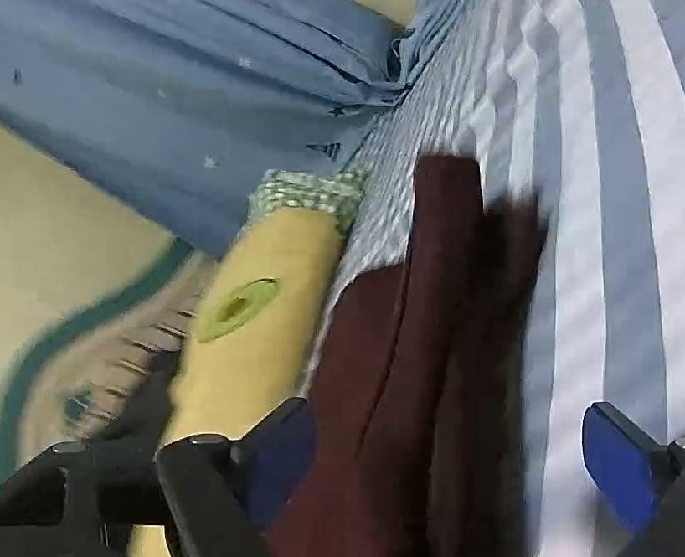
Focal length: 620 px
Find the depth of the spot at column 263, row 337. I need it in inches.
around 35.9 inches

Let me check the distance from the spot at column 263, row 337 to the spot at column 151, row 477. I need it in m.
around 0.827 metres

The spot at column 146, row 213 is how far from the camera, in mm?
around 1951 millimetres

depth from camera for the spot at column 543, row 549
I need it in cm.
around 20.8 centimetres

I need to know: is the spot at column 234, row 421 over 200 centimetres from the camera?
no

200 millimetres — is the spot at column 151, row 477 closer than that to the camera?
yes

